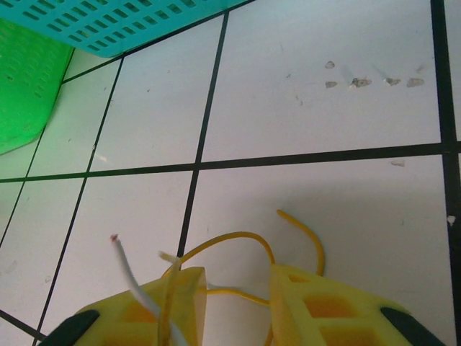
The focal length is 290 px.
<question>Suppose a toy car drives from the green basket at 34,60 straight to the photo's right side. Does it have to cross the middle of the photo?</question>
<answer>Yes</answer>
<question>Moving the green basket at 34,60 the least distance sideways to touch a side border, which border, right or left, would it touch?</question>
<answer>Left</answer>
